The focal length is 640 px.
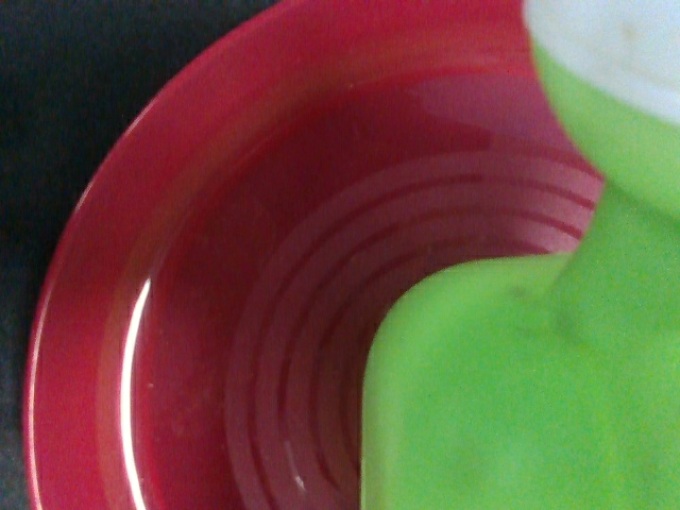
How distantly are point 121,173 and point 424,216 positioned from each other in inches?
2.55

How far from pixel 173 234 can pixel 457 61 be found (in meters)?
0.07

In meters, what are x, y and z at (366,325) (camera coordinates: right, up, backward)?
(0.005, -0.016, -0.144)

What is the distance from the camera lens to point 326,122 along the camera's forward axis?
142 millimetres

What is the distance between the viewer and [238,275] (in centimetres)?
14.3

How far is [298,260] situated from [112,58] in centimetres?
6.0

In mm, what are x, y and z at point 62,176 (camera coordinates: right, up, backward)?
(-62, 18, -144)

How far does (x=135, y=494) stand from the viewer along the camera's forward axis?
140mm

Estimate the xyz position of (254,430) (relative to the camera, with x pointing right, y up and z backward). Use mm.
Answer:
(-19, -39, -144)

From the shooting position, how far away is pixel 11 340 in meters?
0.14

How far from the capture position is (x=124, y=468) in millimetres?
140

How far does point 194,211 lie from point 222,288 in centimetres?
1.8

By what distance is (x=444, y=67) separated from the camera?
142 millimetres

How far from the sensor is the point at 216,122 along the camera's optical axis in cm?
13.6

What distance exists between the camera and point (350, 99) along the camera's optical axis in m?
0.14

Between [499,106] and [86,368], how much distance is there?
10.5 cm

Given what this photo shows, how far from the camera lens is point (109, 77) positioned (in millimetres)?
143

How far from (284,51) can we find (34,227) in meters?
0.07
